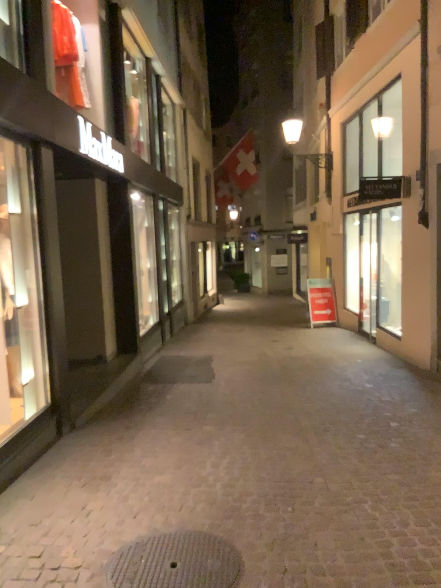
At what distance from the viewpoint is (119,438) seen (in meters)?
4.38

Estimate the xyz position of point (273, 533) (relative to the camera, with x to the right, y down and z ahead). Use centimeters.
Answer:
(31, 142, 286)

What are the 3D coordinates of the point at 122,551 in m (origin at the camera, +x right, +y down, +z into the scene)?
(-0.54, 1.44, 2.70)

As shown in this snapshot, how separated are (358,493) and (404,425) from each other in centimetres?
145

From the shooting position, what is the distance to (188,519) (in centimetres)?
302

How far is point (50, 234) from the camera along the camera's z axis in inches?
173

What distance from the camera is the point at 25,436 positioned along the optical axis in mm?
3820

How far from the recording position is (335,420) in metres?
4.75

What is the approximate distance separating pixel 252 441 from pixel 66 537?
6.15 ft

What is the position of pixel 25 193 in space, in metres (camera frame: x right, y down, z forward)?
(-1.61, -0.79, 4.10)

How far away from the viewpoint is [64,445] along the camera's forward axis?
4.18 meters

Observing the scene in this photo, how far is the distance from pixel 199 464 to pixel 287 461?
68cm

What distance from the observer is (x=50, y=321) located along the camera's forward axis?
14.6ft

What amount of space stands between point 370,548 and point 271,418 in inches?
87.6

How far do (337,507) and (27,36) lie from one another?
4345 millimetres

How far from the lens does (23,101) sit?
3.75 m

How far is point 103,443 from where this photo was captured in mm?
4258
